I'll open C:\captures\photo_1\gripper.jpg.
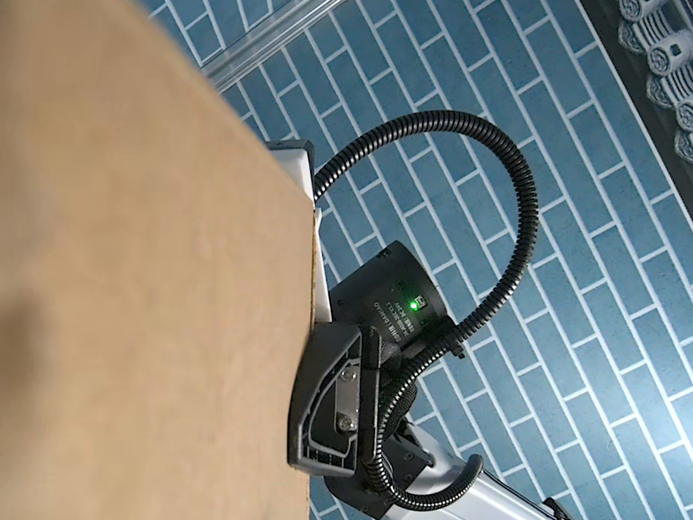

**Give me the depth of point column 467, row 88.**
83.6 centimetres

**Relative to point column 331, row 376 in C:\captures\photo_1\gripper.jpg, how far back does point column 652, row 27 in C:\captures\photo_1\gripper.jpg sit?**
63.0 centimetres

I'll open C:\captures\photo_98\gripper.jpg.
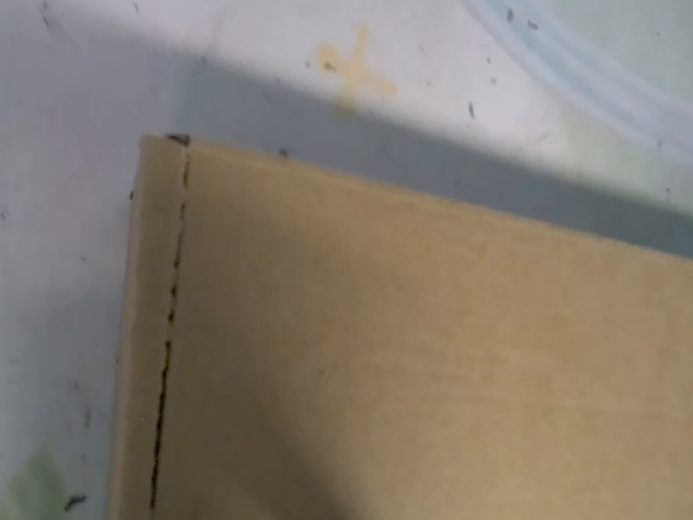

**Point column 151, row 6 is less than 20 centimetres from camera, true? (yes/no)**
yes

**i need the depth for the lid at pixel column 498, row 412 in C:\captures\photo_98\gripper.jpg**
10.6 centimetres

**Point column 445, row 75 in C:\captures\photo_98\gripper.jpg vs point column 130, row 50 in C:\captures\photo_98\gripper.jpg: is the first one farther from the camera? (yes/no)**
yes

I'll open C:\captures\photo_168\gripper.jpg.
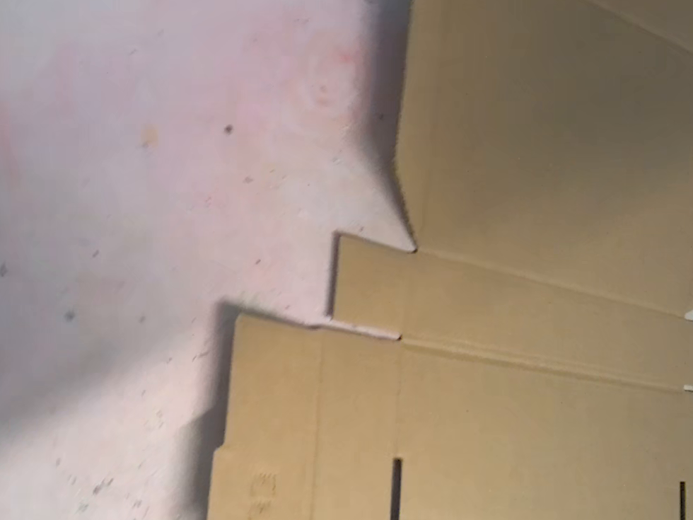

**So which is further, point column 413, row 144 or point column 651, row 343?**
point column 651, row 343

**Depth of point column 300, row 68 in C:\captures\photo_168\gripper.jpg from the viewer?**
22.7 centimetres

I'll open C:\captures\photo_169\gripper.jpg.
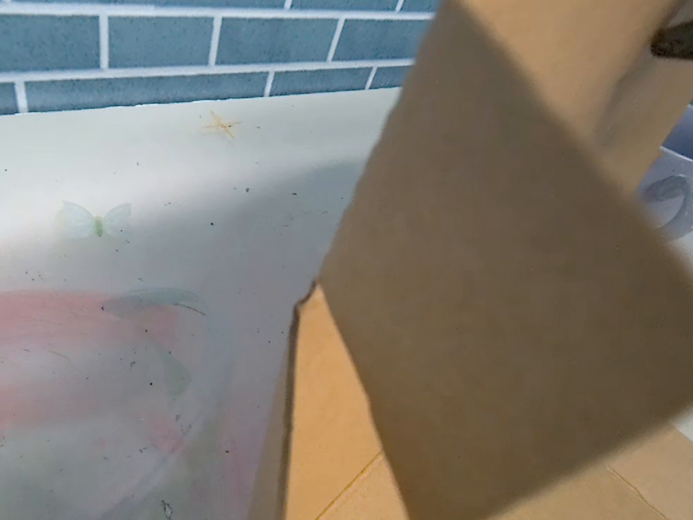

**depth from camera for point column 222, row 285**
27.2 centimetres

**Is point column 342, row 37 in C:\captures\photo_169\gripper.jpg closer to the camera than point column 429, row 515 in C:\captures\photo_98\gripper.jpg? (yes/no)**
no

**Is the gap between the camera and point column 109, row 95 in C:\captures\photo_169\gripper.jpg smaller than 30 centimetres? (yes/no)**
no

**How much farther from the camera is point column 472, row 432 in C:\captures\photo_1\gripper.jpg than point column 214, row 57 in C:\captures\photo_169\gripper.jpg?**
37.9 centimetres

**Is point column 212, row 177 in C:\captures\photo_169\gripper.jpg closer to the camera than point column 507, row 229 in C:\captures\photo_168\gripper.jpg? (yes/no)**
no

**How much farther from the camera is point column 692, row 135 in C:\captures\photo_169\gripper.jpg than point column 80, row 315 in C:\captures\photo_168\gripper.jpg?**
30.3 centimetres

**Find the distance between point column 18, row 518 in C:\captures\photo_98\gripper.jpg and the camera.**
8.9 centimetres

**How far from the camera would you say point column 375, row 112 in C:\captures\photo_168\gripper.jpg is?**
24.4 centimetres

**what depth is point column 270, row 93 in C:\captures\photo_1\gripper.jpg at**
80.9 centimetres

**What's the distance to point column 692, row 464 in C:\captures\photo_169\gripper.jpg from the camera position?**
29.1 centimetres

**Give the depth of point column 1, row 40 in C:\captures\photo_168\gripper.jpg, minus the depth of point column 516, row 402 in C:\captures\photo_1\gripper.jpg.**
-64.7 centimetres

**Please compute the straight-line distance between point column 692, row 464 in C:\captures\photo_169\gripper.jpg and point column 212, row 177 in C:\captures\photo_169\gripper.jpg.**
32.7 centimetres

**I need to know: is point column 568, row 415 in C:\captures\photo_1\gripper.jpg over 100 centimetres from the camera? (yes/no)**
no

